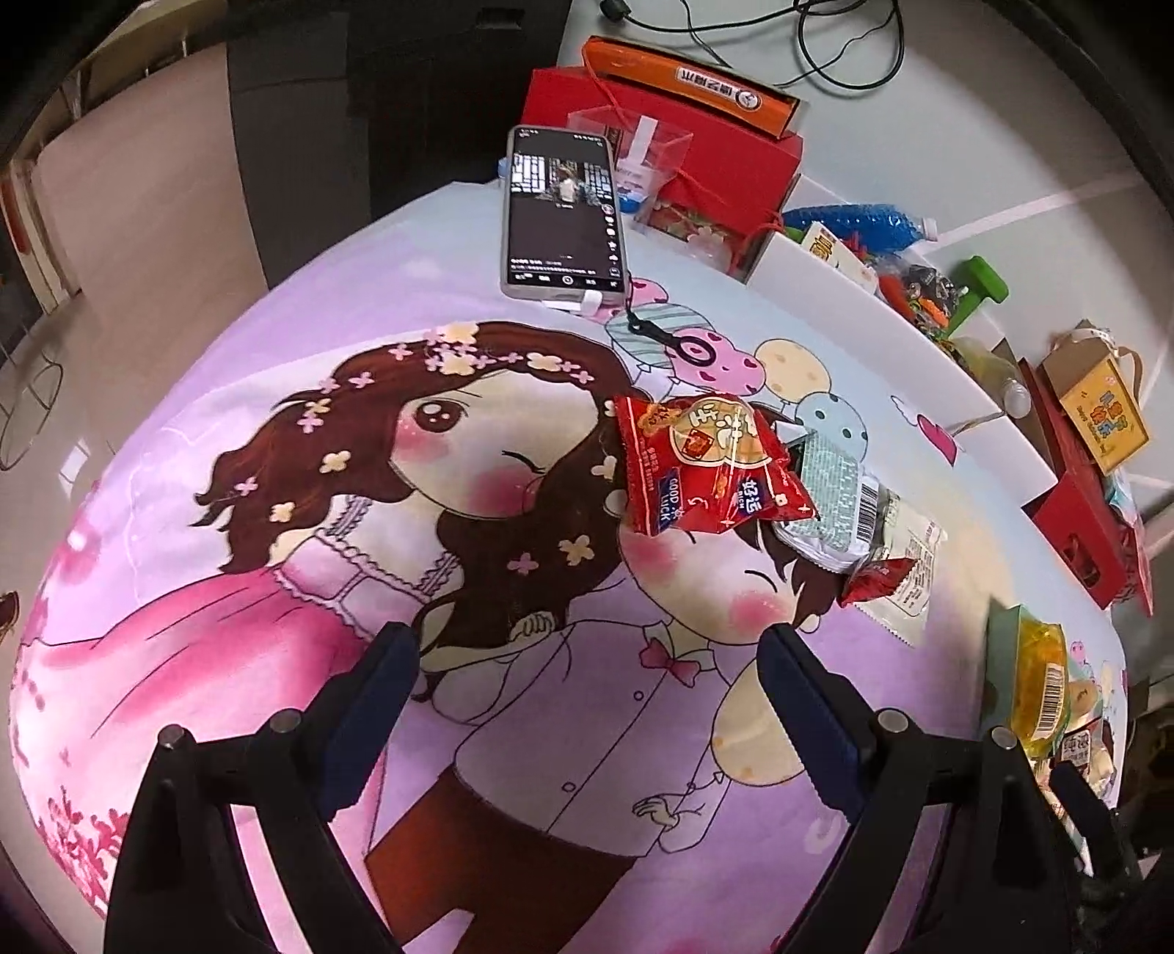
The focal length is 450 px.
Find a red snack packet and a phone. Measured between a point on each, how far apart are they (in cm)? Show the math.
Red snack packet: pixel (706, 461), depth ≈ 17.6 cm
Phone: pixel (560, 230), depth ≈ 24.7 cm
Gap across the image ≈ 16.9 cm
Depth gap = 24.7 − 17.6 = 7.1 cm
Total distance = √(gap across the image² + depth gap²) = √(16.9² + 7.1²) = 18.3 cm
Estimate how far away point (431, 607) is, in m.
0.162
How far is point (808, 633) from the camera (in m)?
0.187
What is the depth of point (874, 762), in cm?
6.0
